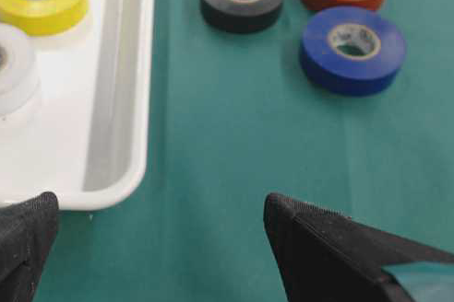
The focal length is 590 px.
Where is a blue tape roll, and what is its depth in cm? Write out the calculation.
Location: (353, 51)
Edges: (306, 28), (396, 73)
Apparent span = √((396 − 306)² + (73 − 28)²) = 101 px
Real span ≈ 7.2 cm
Depth = focal length × real span / apparent span = 590 × 7.2 / 101 = 42.1 cm
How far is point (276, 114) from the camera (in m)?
0.414
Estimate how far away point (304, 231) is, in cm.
13.2
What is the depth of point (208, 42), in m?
0.453
